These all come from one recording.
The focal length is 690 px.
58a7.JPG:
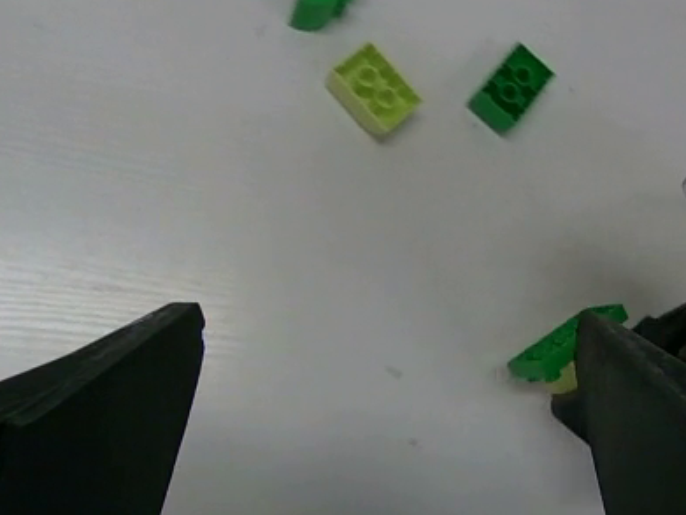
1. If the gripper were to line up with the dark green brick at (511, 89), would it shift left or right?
right
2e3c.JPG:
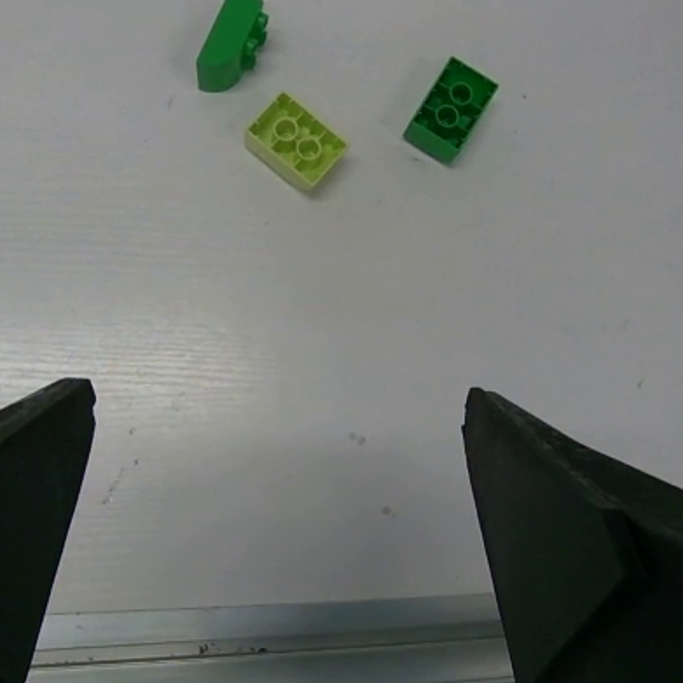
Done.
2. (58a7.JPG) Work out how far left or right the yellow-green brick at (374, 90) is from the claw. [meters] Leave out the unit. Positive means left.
0.018
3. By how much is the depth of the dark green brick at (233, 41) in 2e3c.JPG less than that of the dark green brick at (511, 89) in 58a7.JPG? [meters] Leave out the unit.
0.069
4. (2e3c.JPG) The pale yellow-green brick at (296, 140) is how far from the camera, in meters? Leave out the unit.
0.364
